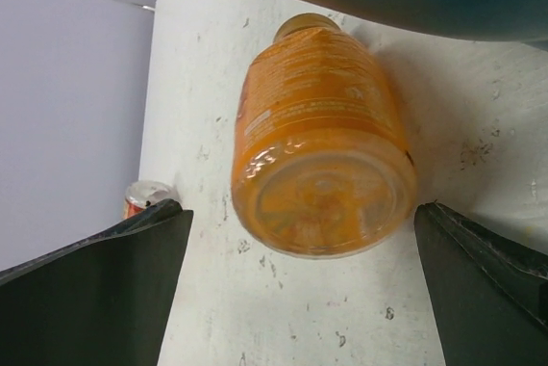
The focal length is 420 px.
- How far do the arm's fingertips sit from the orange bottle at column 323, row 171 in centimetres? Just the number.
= 2.5
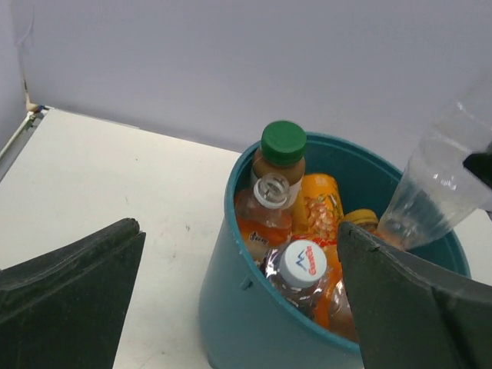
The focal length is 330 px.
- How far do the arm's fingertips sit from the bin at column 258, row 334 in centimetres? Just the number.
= 16.3
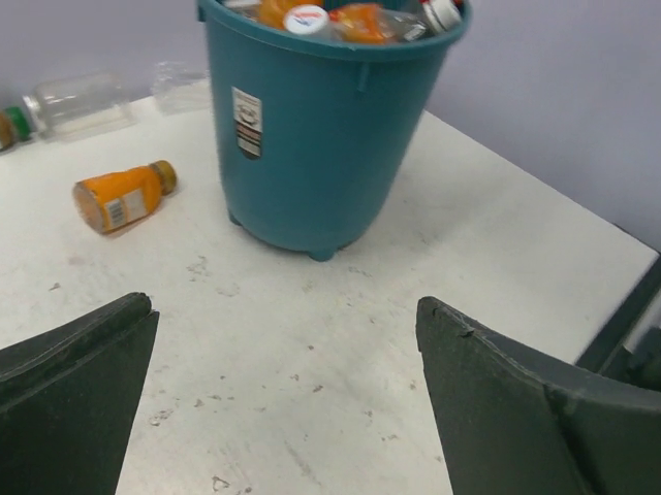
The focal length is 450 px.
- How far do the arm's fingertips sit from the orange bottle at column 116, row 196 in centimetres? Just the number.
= 41.7
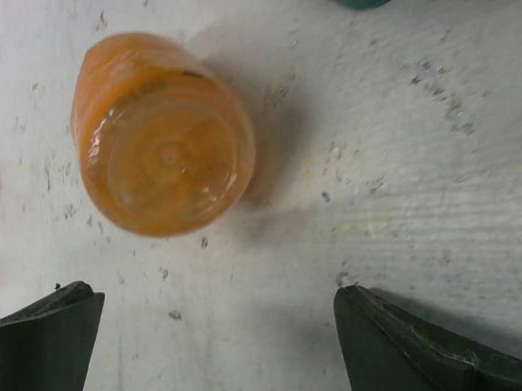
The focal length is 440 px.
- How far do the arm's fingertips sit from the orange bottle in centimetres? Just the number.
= 6.0
